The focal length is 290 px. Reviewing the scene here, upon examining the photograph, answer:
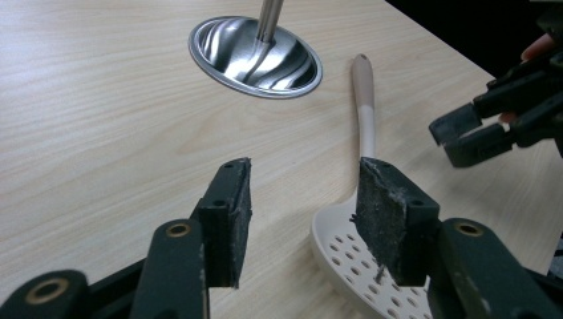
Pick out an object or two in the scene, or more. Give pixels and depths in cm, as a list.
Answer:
- spoon (361,120): 29.3 cm

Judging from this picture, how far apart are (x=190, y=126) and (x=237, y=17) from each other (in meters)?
0.171

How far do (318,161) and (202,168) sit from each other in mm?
96

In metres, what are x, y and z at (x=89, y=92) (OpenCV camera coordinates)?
(-0.145, -0.051, 0.217)

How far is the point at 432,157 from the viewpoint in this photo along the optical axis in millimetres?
299

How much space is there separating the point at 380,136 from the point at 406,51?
0.239 meters

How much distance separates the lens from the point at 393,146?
29.0 cm

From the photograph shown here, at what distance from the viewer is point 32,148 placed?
0.176 metres

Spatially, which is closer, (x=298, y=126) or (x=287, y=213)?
(x=287, y=213)

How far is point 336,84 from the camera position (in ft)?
1.089

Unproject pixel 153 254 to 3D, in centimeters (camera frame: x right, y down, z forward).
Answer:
(-2.7, 2.0, 6.1)

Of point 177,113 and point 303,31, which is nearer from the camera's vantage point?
point 177,113

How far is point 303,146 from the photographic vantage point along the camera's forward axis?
0.819 feet

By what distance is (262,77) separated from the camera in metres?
0.281

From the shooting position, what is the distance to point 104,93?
0.220 meters

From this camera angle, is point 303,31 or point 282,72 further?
point 303,31

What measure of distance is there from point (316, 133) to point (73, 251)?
0.197m

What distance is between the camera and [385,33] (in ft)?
1.556
